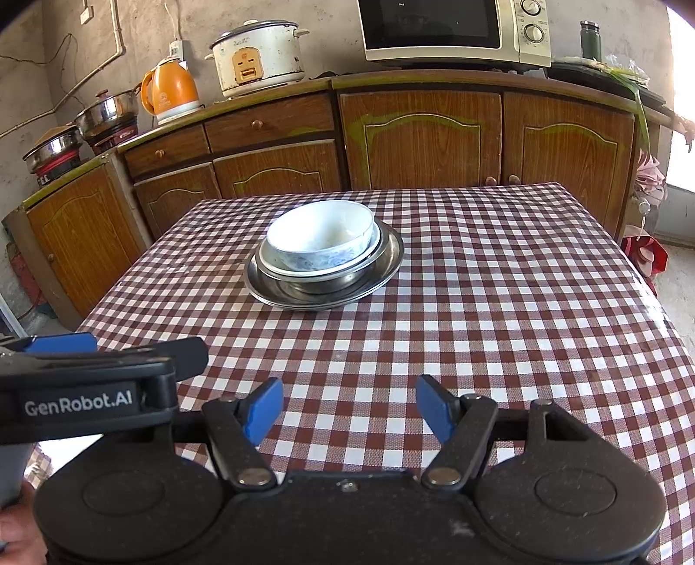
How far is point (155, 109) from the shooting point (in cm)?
83.5

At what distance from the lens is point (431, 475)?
61 millimetres

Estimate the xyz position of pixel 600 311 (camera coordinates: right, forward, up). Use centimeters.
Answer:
(31.1, 31.0, -0.9)

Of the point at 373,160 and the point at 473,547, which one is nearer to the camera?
the point at 473,547

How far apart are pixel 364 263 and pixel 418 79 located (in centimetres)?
51.7

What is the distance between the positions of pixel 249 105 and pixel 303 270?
626 millimetres

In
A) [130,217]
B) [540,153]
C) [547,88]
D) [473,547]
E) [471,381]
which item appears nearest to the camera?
[473,547]

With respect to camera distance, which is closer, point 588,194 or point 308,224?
point 308,224

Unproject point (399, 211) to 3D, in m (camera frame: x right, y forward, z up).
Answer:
(0.093, 0.563, 0.168)

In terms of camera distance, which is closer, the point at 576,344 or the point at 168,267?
the point at 576,344

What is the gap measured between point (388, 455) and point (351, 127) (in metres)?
0.710

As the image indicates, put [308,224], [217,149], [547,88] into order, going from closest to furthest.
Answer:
[308,224] → [547,88] → [217,149]

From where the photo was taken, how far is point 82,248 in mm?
889

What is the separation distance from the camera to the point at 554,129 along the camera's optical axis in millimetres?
560

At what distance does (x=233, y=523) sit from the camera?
46 mm

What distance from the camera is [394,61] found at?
2.122ft

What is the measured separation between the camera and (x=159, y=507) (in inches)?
1.79

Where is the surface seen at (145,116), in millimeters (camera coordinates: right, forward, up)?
(-856, 991, 793)

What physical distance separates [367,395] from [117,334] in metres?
0.392

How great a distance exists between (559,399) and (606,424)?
0.058 m

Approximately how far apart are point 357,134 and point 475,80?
316 millimetres

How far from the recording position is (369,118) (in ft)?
2.195

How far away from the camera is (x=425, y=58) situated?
60.5cm
